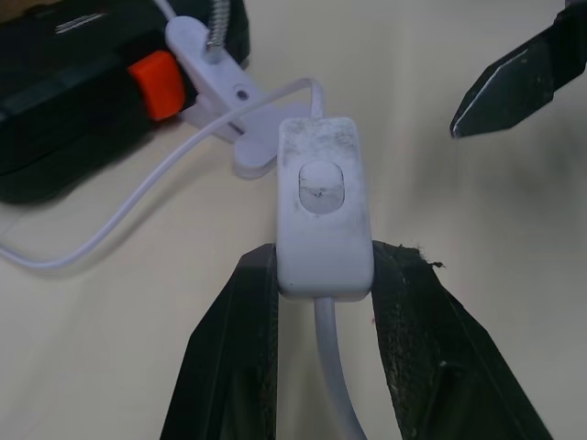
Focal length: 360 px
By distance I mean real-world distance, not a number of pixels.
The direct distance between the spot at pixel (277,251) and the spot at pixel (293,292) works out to 1.1 cm.
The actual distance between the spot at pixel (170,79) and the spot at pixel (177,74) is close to 0.6 cm.
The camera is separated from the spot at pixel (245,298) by 7.1 cm.
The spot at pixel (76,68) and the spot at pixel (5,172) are 6.8 cm apart.
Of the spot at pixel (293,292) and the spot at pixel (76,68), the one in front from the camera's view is the spot at pixel (293,292).
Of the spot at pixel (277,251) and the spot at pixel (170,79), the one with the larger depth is the spot at pixel (170,79).
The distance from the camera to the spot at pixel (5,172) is 19.2 cm.
